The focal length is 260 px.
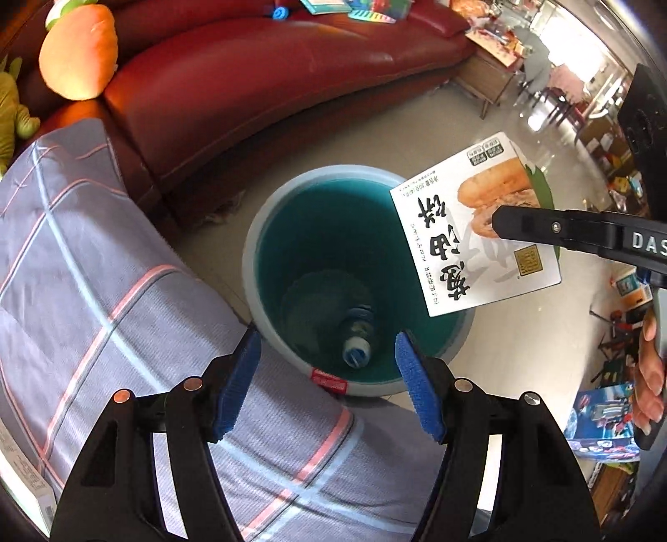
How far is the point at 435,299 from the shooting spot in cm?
15.9

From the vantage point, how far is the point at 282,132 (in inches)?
20.82

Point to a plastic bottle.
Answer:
(357,340)

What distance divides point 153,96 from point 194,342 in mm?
466

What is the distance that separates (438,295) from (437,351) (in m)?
0.100

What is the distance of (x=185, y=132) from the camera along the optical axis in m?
0.325

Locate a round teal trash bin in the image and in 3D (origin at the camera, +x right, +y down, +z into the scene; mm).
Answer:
[267,217], at (-54, -50, 228)

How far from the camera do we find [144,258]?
0.144 metres

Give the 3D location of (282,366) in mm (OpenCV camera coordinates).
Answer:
(-26, 57, 147)

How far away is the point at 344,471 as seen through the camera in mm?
113

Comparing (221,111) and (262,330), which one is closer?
(262,330)

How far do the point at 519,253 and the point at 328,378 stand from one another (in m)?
0.160

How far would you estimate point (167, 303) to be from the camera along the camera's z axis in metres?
0.133

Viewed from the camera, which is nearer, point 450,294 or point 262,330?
point 450,294

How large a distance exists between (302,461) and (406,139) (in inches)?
45.01

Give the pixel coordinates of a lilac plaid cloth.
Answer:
(84, 271)

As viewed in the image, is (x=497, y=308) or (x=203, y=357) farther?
(x=497, y=308)

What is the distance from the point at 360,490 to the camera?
0.108 meters

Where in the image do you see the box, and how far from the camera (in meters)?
(471, 233), 0.138 meters

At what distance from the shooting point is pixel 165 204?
0.427 metres

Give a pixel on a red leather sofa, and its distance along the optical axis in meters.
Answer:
(271, 71), 0.381 meters

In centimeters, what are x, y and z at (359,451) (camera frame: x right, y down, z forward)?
(1.9, 10.2, 11.9)
